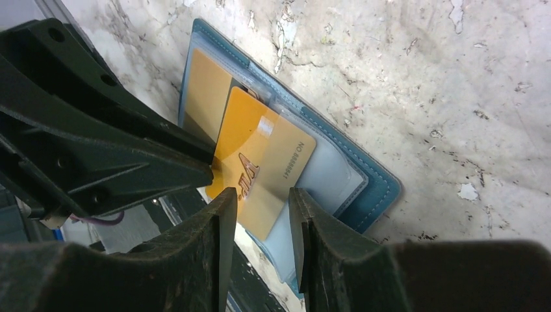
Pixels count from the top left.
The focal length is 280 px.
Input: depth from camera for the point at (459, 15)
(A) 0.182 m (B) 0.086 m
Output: (B)
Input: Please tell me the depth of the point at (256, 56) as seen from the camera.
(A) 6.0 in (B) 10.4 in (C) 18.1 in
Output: (A)
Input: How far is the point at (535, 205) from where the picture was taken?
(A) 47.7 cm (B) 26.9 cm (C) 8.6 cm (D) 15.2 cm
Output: (C)
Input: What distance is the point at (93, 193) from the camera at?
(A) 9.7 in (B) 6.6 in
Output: (B)
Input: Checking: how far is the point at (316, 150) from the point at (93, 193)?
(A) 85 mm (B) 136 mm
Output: (B)
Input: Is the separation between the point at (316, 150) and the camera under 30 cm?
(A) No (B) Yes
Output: (B)
